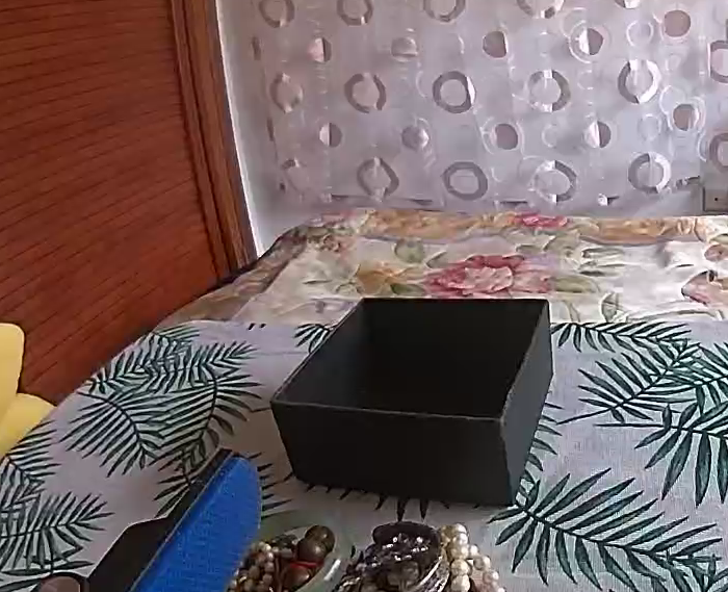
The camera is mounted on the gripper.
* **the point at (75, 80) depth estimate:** 108.0 centimeters
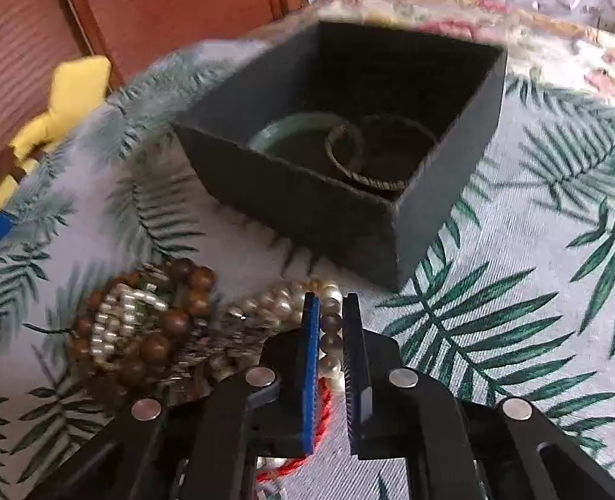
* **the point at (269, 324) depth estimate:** 13.5 centimeters
